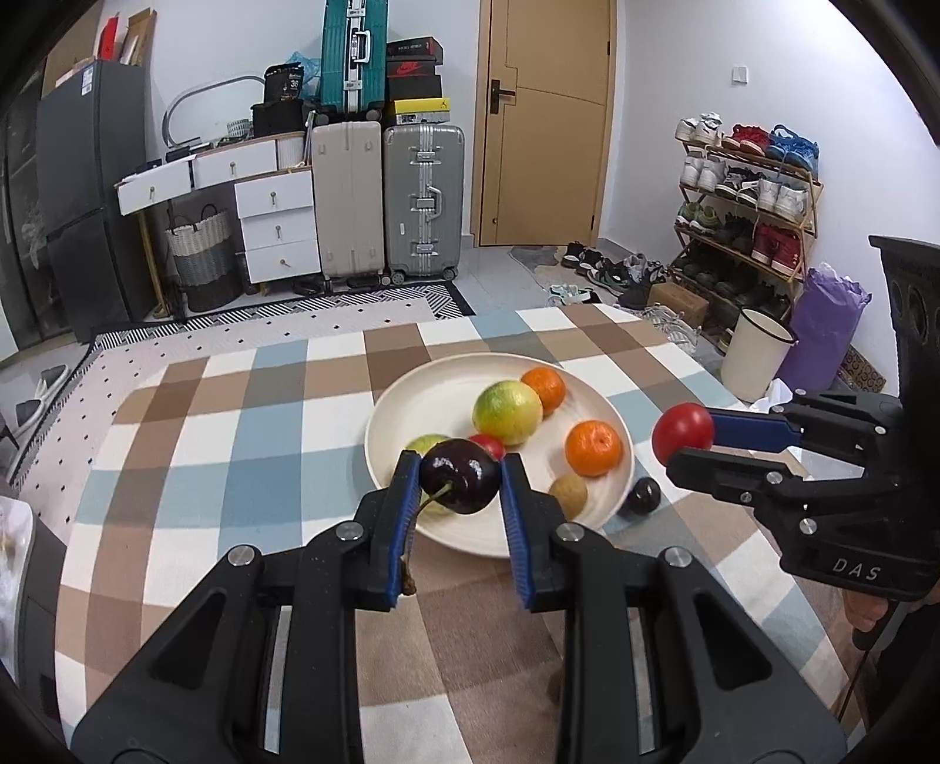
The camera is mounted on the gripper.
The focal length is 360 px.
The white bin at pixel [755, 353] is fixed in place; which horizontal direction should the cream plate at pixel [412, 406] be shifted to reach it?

right

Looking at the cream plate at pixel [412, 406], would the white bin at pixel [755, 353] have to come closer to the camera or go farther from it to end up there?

closer

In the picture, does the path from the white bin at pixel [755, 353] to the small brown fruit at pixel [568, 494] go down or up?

down

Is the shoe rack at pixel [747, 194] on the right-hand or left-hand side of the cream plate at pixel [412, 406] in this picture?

right

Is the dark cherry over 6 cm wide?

No.

